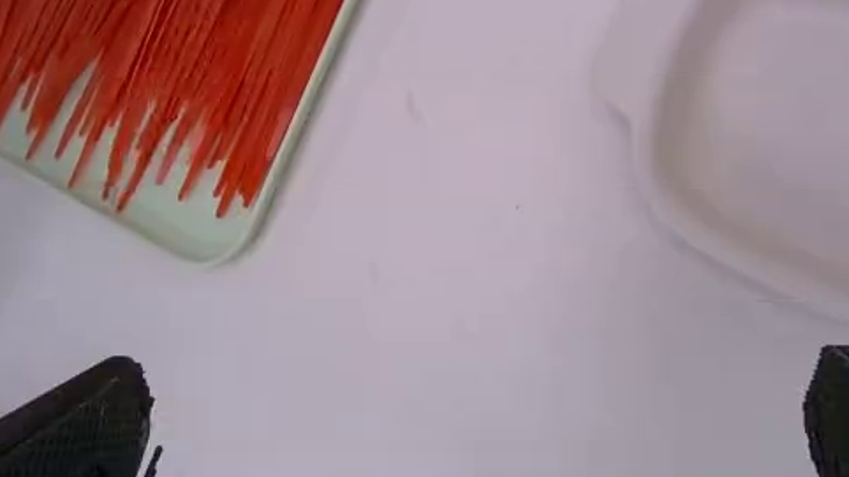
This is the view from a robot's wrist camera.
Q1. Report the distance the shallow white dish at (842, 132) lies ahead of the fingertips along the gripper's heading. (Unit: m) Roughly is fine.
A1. Around 0.20 m.

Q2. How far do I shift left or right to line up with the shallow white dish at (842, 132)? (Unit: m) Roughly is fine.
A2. Right: 0.16 m.

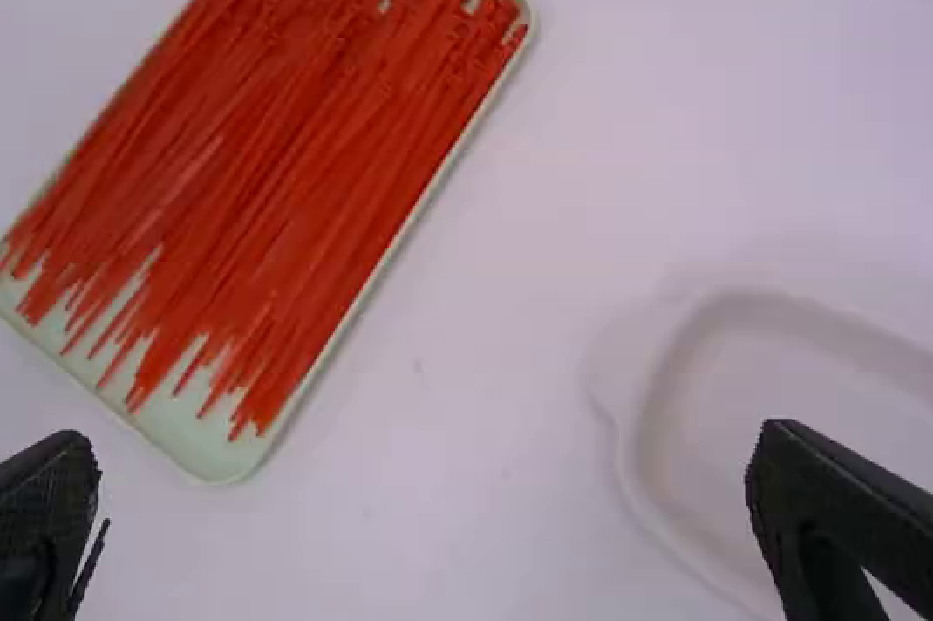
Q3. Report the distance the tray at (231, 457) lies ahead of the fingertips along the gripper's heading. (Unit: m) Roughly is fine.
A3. Around 0.23 m.

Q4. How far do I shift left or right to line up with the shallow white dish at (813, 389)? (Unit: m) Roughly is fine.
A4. Right: 0.20 m.

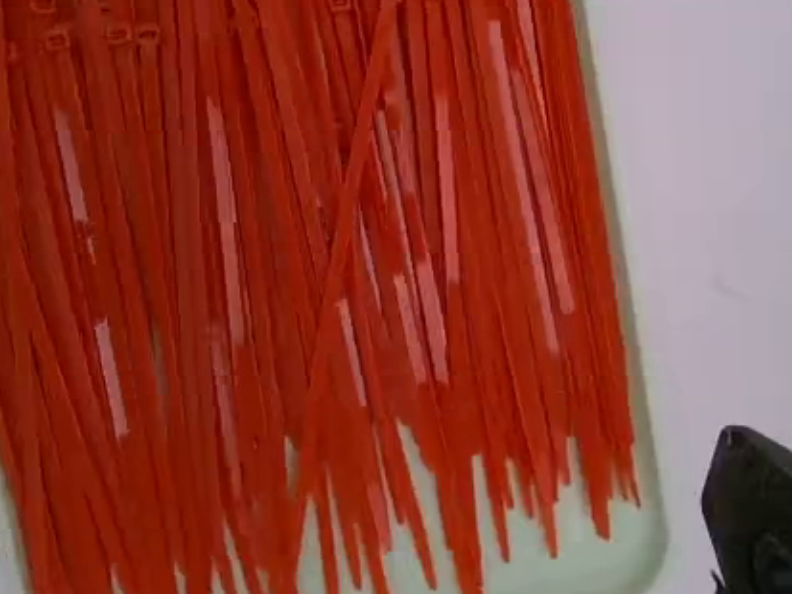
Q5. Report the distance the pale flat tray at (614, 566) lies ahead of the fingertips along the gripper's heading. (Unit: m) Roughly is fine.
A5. Around 0.15 m.

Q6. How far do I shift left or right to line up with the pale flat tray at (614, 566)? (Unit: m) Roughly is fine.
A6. Right: 0.12 m.

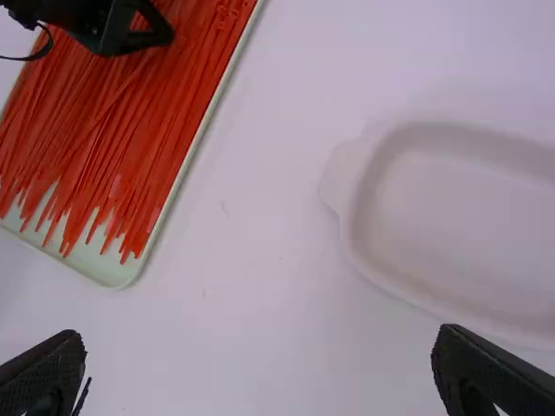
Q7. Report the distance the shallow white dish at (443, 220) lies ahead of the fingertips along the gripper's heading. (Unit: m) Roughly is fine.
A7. Around 0.20 m.

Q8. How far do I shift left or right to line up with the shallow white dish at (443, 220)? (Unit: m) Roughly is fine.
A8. Right: 0.15 m.

